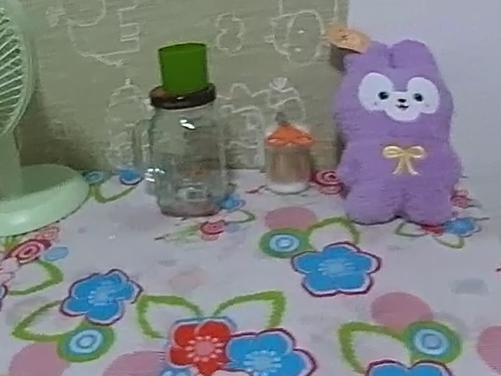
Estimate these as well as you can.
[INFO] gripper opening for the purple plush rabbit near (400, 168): 4.7 in.
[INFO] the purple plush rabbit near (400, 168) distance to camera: 21.8 in.
